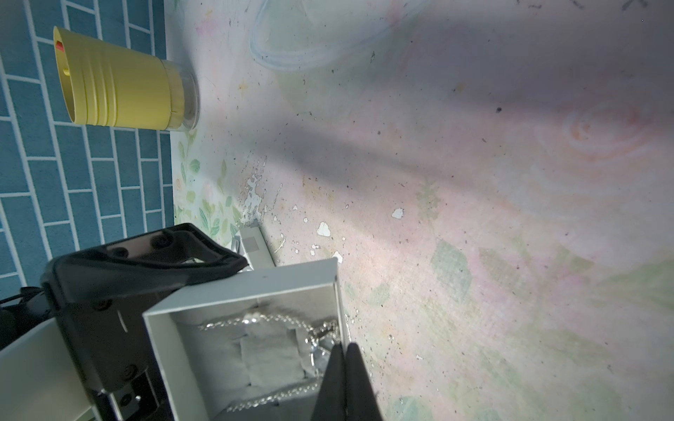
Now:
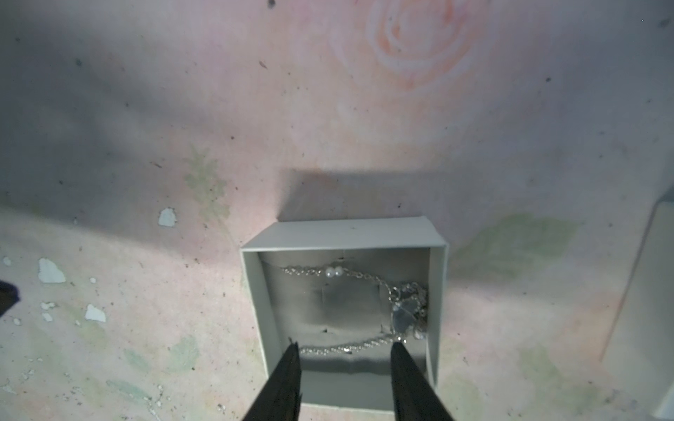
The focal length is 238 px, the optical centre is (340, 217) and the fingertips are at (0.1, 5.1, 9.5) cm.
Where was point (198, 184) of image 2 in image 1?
[422, 198]
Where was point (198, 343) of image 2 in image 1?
[390, 290]
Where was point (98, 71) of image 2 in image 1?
[387, 137]
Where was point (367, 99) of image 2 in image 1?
[554, 164]
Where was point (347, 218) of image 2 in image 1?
[520, 236]
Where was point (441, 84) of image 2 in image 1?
[620, 160]
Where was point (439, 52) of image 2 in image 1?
[621, 141]
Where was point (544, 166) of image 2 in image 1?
out of view
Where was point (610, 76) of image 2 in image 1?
out of view
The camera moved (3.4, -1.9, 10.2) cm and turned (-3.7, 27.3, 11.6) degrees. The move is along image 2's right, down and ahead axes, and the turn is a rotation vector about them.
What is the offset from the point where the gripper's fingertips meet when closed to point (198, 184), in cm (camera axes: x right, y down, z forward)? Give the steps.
Match in image 1: (422, 198)
Lens distortion: small
Corrected for the turn = (422, 198) rotated by (3.7, -27.3, -11.6) degrees = (299, 179)
Disparity in x = 299 - 198 = 101 px
Pixels from centre = 299 - 340 = -41 px
Depth = (focal length · move right - pixels from centre · move ahead) / disparity = (238 · 3.4 - (-41) · 10.2) / 101 = (809.2 - (-418.2)) / 101 = 1227.4 / 101 = 12.2 cm
Right of the camera = (x - centre x) · depth / focal length = (198 - 340) · 12.2 / 238 = -7.3 cm
Down from the camera = (y - centre y) · depth / focal length = (184 - 217) · 12.2 / 238 = -1.7 cm
Offset = (right, down, depth) - fingertips = (-7.3, -1.7, 12.2) - (0.1, 5.1, 9.5) = (-7.4, -6.8, 2.7) cm
If I closed now, would that point be between the fingertips? no
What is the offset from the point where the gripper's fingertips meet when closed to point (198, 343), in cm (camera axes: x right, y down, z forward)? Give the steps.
Match in image 1: (390, 290)
Lens distortion: small
Corrected for the turn = (390, 290) rotated by (3.7, -27.3, -11.6) degrees = (287, 274)
Disparity in x = 287 - 198 = 89 px
Pixels from centre = 287 - 340 = -53 px
Depth = (focal length · move right - pixels from centre · move ahead) / disparity = (238 · 3.4 - (-53) · 10.2) / 89 = (809.2 - (-540.6)) / 89 = 1349.8 / 89 = 15.2 cm
Right of the camera ≈ -9.1 cm
Down from the camera ≈ 7.5 cm
Offset = (right, down, depth) - fingertips = (-9.1, 7.5, 15.2) - (0.1, 5.1, 9.5) = (-9.2, 2.4, 5.7) cm
If I closed now, would that point be between the fingertips? no
